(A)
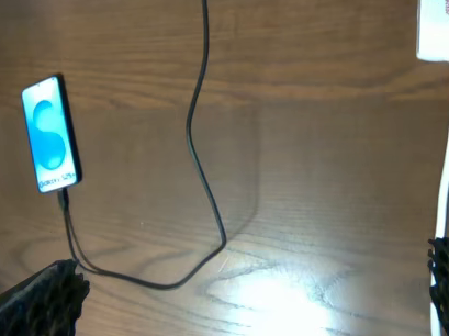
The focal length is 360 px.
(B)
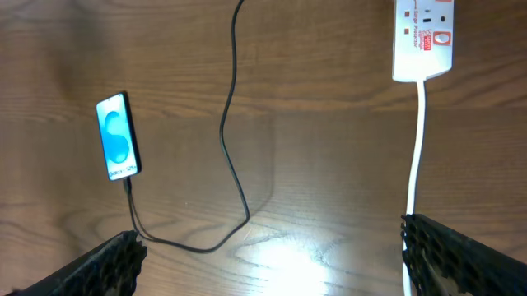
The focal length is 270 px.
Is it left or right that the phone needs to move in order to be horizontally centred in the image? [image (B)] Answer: Right
